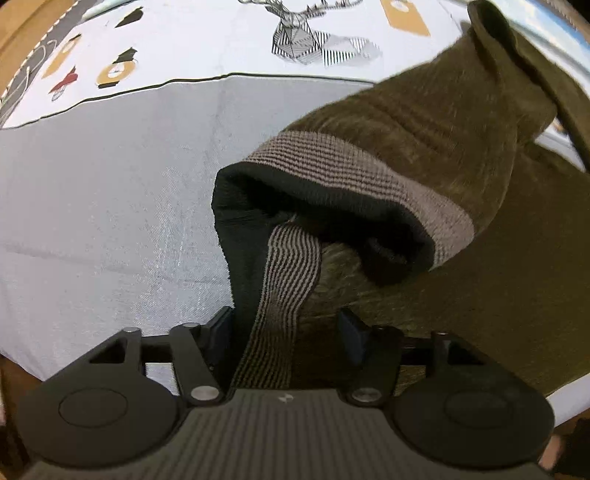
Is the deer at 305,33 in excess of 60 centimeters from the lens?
no
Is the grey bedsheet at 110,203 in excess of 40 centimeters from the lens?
no
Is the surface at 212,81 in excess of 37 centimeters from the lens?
no
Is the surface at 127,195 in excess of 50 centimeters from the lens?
no
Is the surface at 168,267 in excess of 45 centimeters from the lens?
no
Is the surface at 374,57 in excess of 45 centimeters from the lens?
no
